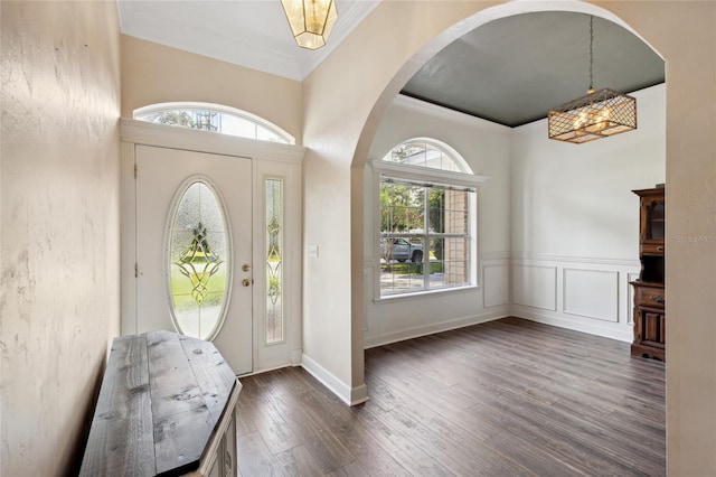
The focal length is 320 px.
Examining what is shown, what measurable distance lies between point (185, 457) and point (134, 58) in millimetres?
3125

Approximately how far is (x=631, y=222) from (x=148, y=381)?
17.3ft

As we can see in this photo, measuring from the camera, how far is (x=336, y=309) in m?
2.87

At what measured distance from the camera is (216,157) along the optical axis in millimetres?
3018

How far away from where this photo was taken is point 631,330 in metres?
4.11

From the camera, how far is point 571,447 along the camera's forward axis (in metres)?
2.11

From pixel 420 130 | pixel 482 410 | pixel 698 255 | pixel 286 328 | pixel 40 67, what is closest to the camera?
pixel 40 67

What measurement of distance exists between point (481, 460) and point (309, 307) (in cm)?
194

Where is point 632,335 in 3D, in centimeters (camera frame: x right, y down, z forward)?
(352, 124, 412)

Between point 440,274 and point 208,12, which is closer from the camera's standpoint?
point 208,12

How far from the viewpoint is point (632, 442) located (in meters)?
2.14

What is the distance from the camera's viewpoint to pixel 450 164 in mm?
4957

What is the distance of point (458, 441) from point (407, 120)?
3.70 meters

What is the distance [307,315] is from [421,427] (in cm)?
153

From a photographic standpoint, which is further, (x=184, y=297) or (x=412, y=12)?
(x=184, y=297)

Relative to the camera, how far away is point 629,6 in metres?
1.16

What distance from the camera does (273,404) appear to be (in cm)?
262

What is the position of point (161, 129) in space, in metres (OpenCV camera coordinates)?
(-1.68, -0.93, 2.75)

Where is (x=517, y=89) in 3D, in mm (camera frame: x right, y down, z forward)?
(2005, -1878, 4047)

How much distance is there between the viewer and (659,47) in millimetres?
1080

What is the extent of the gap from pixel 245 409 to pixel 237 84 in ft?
9.63

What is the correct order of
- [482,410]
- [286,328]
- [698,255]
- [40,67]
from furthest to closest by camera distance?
[286,328] > [482,410] > [698,255] > [40,67]
